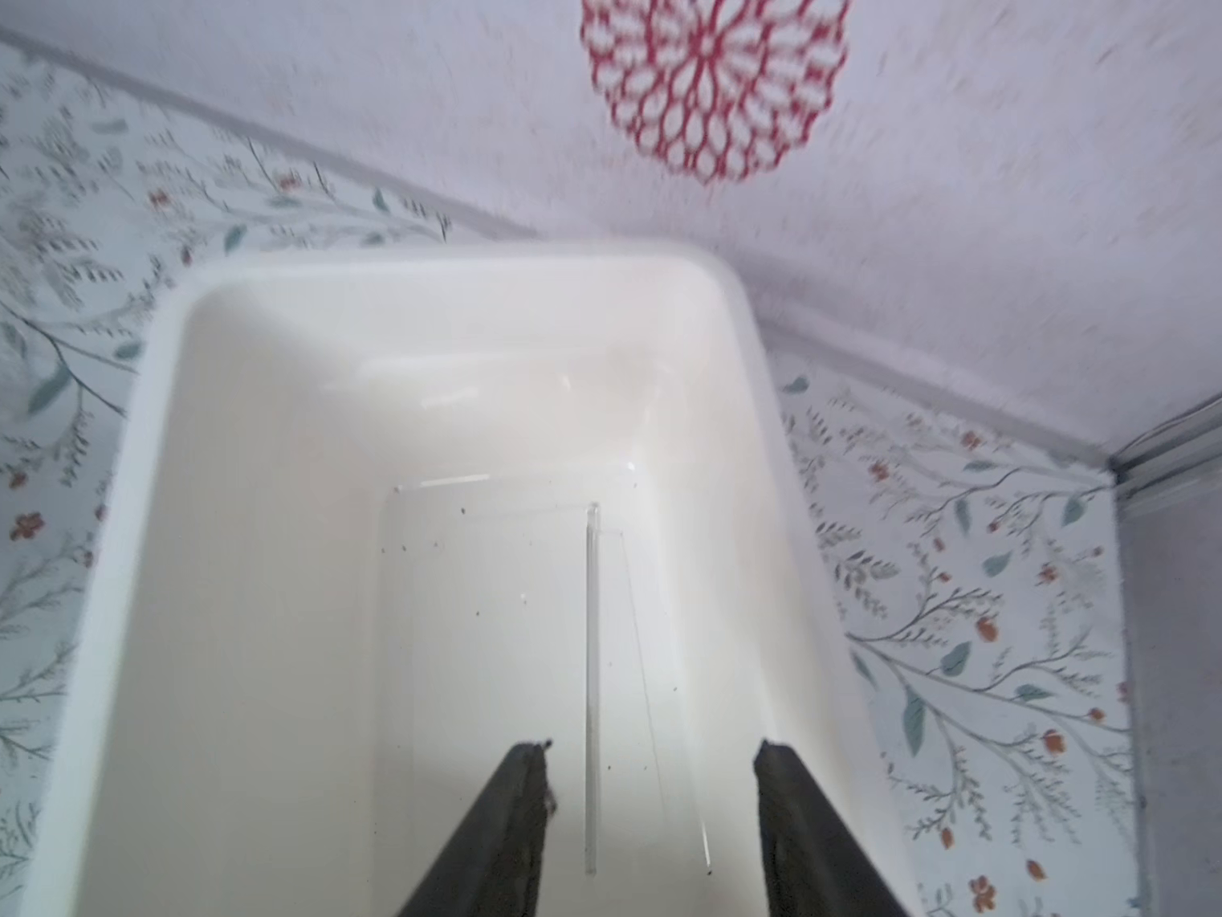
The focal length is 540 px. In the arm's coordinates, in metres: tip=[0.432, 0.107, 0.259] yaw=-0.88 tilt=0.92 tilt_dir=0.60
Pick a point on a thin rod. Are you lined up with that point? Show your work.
Thin rod: at (592, 667)
Spot straight below the gripper: (596, 756)
Error right in the picture: about -0.004 m
Error up in the picture: about 0.046 m
Picture right, in the arm's axes = (cos(yaw), sin(yaw)) = (cos(-0.88), sin(-0.88)) = (0.637, -0.771)
Picture up, in the arm's axes = (-sin(yaw), cos(yaw)) = (0.771, 0.637)
Move = error right * picture right + error up * picture up = -0.004 * (0.637, -0.771) + 0.046 * (0.771, 0.637) = (0.033, 0.032) m
Target = tip + move = (0.432, 0.107) + (0.033, 0.032) = (0.465, 0.139) m
Distance to move = sqrt(0.033^2 + 0.032^2) = 0.046 m
Lined up (within 0.02 m)? 0.046 >= 0.02, so no
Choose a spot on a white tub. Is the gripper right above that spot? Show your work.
White tub: at (136, 466)
Spot straight below the gripper: (596, 756)
Error right in the picture: about -0.160 m
Error up in the picture: about 0.082 m
Picture right, in the arm's axes = (cos(yaw), sin(yaw)) = (cos(-0.88), sin(-0.88)) = (0.637, -0.771)
Picture up, in the arm's axes = (-sin(yaw), cos(yaw)) = (0.771, 0.637)
Move = error right * picture right + error up * picture up = -0.160 * (0.637, -0.771) + 0.082 * (0.771, 0.637) = (-0.039, 0.176) m
Target = tip + move = (0.432, 0.107) + (-0.039, 0.176) = (0.393, 0.283) m
Distance to move = sqrt((-0.039)^2 + 0.176^2) = 0.180 m
Lined up (within 0.02 m)? 0.180 >= 0.02, so no
